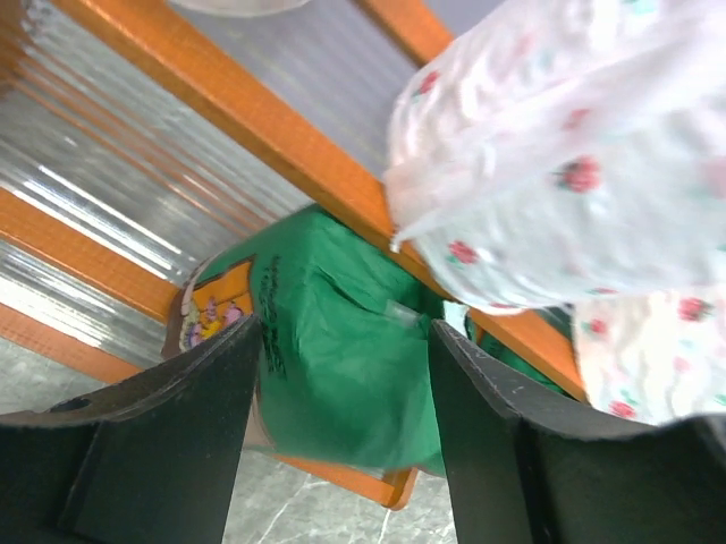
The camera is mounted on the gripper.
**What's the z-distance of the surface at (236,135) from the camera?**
Approximately 5.3 in.

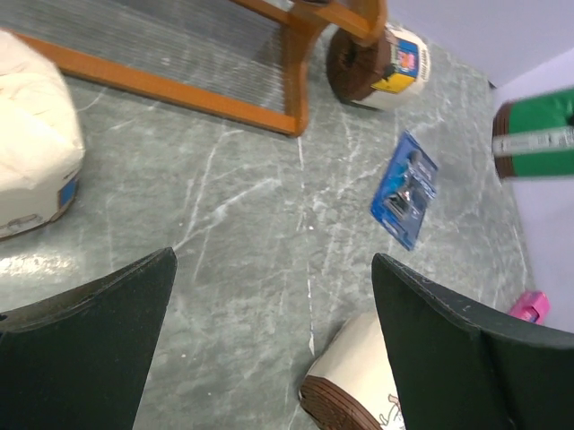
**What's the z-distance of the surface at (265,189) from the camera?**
Approximately 16.6 in.

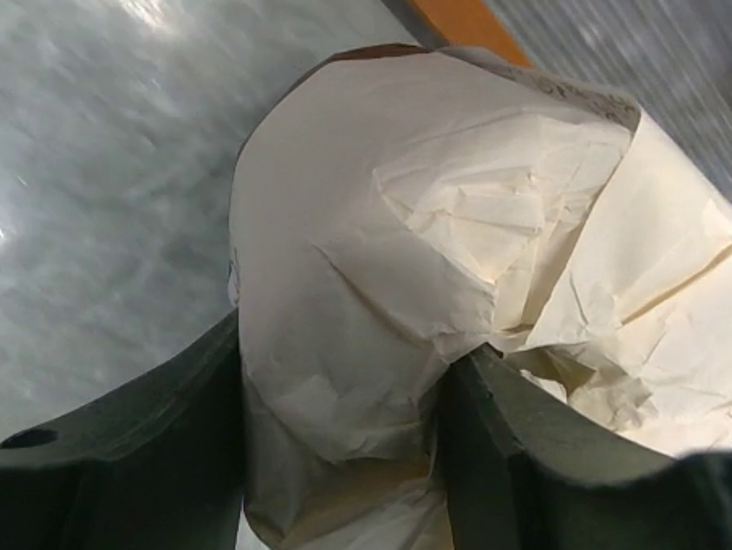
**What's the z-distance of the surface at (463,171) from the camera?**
Approximately 4.3 in.

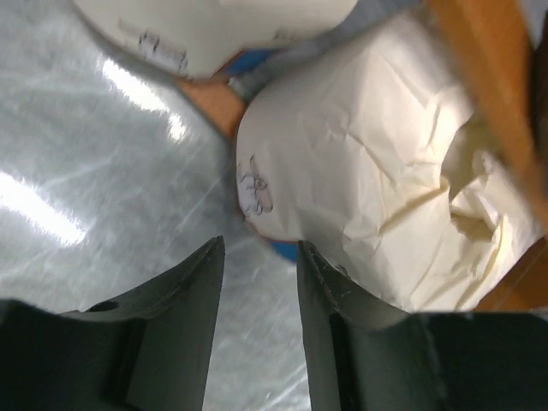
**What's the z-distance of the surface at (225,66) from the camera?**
Approximately 5.7 in.

